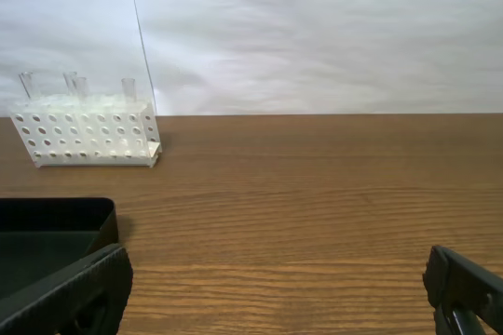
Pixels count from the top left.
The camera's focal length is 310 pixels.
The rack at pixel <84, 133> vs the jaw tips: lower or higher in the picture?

Higher.

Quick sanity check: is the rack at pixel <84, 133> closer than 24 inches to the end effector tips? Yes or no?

Yes.

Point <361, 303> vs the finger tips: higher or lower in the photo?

Lower.

